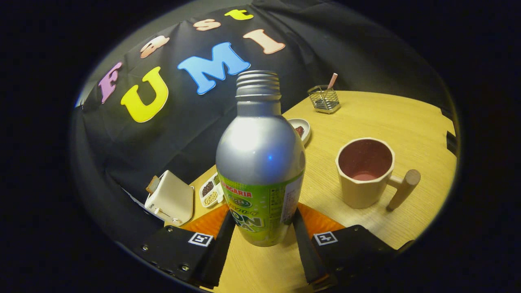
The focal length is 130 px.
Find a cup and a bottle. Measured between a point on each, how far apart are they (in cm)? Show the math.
Cup: at (366, 155), depth ≈ 15.2 cm
Bottle: at (259, 157), depth ≈ 7.2 cm
Difference across the image ≈ 15.7 cm
Depth difference = 15.2 − 7.2 = 8.0 cm
Straight-line distance = √(difference across the image² + depth difference²) = √(15.7² + 8.0²) = 17.6 cm
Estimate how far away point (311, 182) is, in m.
0.256
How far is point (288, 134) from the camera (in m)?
0.081
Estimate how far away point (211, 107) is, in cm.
58.3
